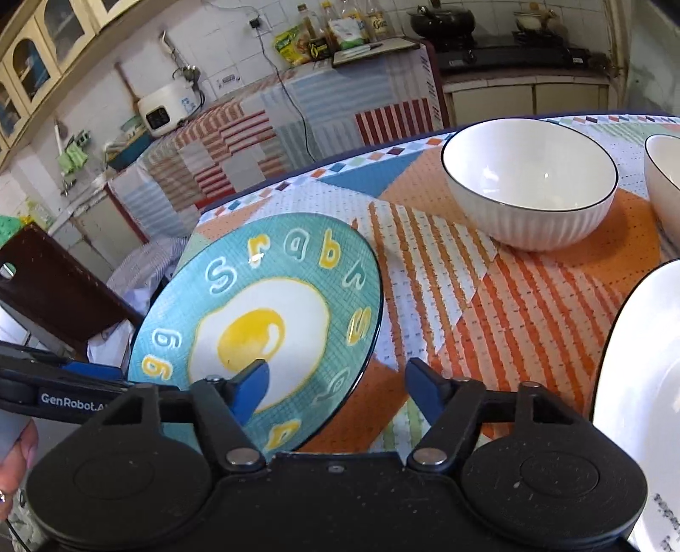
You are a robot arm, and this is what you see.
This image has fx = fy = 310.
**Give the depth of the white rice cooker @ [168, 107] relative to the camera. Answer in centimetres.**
99.5 centimetres

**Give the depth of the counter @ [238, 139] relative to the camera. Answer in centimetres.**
97.3 centimetres

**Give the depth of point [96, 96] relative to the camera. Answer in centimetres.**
106.5 centimetres

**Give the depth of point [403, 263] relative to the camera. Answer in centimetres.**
21.7 centimetres

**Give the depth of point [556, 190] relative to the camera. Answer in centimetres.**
17.5 centimetres

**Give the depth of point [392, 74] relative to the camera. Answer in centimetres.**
80.2 centimetres

